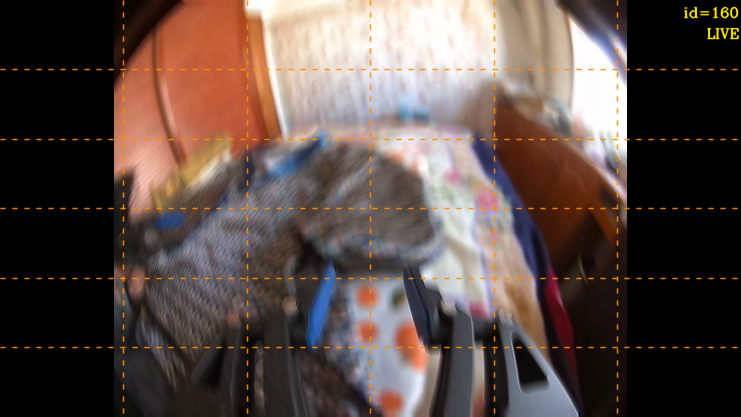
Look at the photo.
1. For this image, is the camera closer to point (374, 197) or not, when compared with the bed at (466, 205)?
yes
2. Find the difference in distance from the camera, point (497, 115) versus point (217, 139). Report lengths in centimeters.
104.4 centimeters
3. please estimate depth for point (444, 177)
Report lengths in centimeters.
81.1 centimeters
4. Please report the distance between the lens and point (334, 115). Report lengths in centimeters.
201.1 centimeters
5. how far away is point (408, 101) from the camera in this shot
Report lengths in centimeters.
178.7 centimeters
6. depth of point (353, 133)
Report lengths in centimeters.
131.0 centimeters
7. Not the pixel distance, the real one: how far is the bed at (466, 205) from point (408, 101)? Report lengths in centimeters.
163.6 centimeters
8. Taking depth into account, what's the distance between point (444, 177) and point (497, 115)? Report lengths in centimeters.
151.1 centimeters
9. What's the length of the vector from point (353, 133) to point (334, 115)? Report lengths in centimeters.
94.9 centimeters
